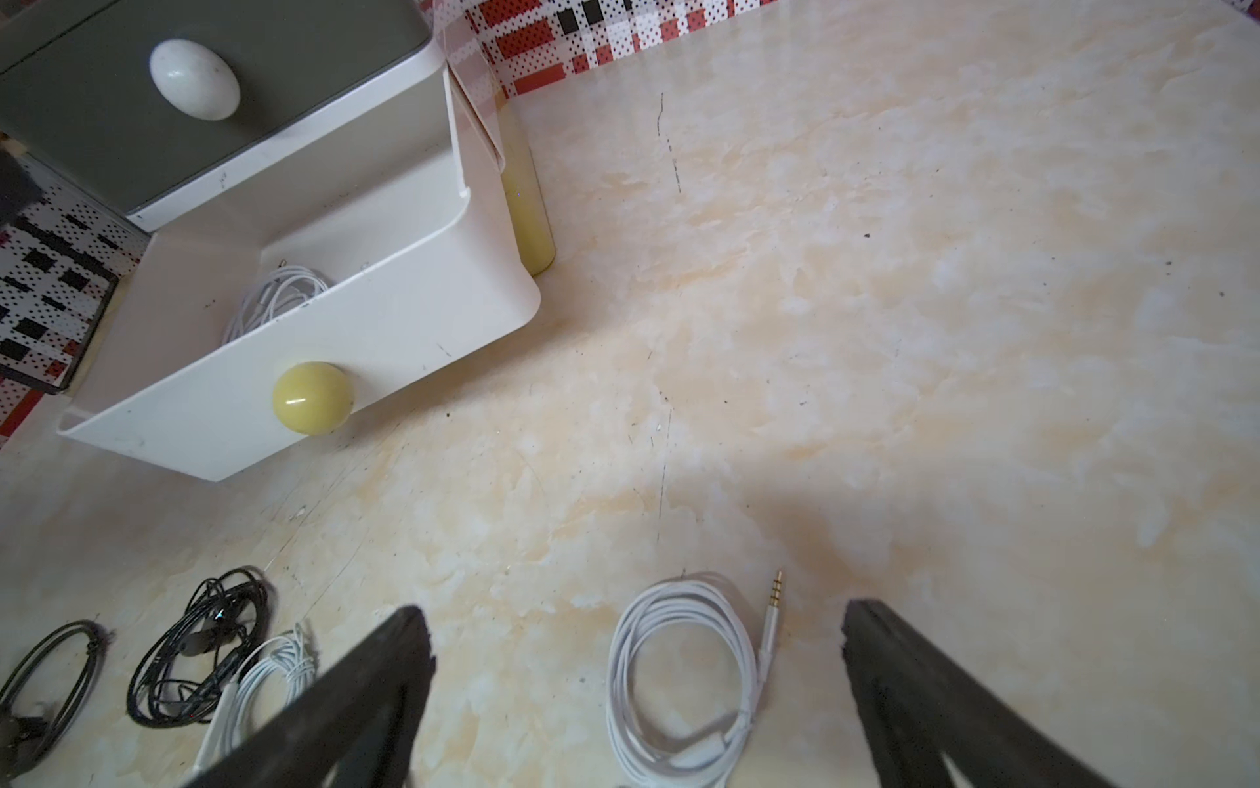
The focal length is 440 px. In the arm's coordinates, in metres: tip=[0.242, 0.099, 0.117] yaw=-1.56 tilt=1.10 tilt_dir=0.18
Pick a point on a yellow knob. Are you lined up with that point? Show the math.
Yellow knob: pixel (312, 395)
Where the gripper would land, going straight down: (717, 677)
Error right in the picture ≈ -0.140 m
Error up in the picture ≈ 0.087 m
Picture right, in the arm's axes = (cos(yaw), sin(yaw)) = (cos(-1.56), sin(-1.56)) = (0.011, -1.000)
Picture up, in the arm's axes = (-sin(yaw), cos(yaw)) = (1.000, 0.011)
Move = error right * picture right + error up * picture up = -0.140 * (0.011, -1.000) + 0.087 * (1.000, 0.011) = (0.085, 0.141) m
Goal = tip + move = (0.242, 0.099) + (0.085, 0.141) = (0.327, 0.240) m
Length of the move = sqrt(0.085^2 + 0.141^2) = 0.165 m
Lined up (within 0.02 m)? 0.165 >= 0.02, so no
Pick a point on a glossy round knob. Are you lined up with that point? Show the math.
Glossy round knob: pixel (194, 80)
Where the gripper would land, going straight down: (717, 677)
Error right in the picture ≈ -0.181 m
Error up in the picture ≈ 0.200 m
Picture right, in the arm's axes = (cos(yaw), sin(yaw)) = (cos(-1.56), sin(-1.56)) = (0.011, -1.000)
Picture up, in the arm's axes = (-sin(yaw), cos(yaw)) = (1.000, 0.011)
Move = error right * picture right + error up * picture up = -0.181 * (0.011, -1.000) + 0.200 * (1.000, 0.011) = (0.198, 0.183) m
Goal = tip + move = (0.242, 0.099) + (0.198, 0.183) = (0.440, 0.282) m
Length of the move = sqrt(0.198^2 + 0.183^2) = 0.270 m
Lined up (within 0.02 m)? 0.270 >= 0.02, so no
